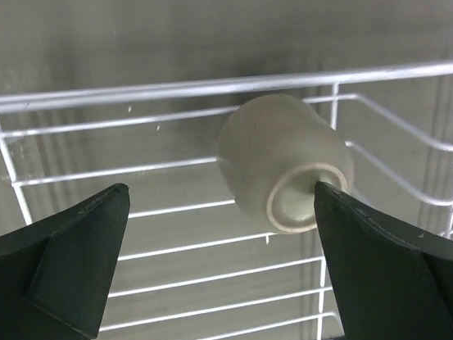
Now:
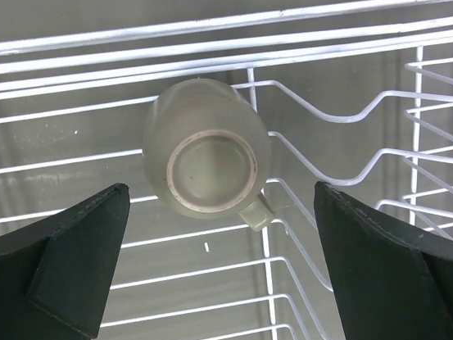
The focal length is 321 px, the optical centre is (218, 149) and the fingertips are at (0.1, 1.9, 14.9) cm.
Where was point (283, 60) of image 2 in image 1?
[369, 78]
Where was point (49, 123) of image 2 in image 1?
[127, 131]
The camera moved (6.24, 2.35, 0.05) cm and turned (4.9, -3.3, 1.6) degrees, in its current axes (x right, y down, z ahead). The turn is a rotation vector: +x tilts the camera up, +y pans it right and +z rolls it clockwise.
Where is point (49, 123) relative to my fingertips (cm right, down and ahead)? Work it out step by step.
In image 1: (127, 131)
Lens distortion: small
Without the rotation = (127, 131) rotated by (-4.9, 3.3, -1.6) degrees = (147, 161)
Disparity in x = 147 − 49 = 98 px
Pixels from centre = 147 − 218 = -71 px
Depth = (focal length × move right − pixels from centre × move ahead) ÷ disparity = (321 × 6.24 − (-71) × 0.05) ÷ 98 = (2003.04 − (-3.55)) ÷ 98 = 2006.59 ÷ 98 = 20.5 cm
Right of the camera = (x − centre x) × depth ÷ focal length = (49 − 218) × 20.5 ÷ 321 = -10.8 cm
Down from the camera = (y − centre y) × depth ÷ focal length = (123 − 149) × 20.5 ÷ 321 = -1.7 cm
Offset = (right, down, depth) − fingertips = (-10.8, -1.7, 20.5) − (0.1, 1.9, 14.9) = (-10.9, -3.6, 5.6) cm
Would closing now pinch that exact spot? no
